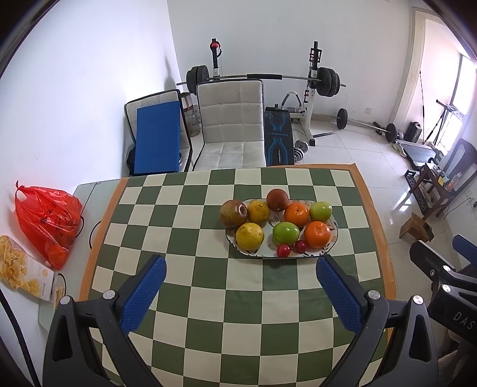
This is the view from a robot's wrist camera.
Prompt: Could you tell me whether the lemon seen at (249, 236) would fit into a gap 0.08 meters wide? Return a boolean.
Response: True

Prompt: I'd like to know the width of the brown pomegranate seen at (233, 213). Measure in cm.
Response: 6.2

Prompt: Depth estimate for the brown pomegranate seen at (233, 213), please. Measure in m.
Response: 0.390

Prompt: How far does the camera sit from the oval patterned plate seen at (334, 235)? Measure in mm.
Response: 396

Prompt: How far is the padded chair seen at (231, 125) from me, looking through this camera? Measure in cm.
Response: 107.8

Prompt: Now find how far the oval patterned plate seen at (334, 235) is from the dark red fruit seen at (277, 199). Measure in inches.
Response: 6.6

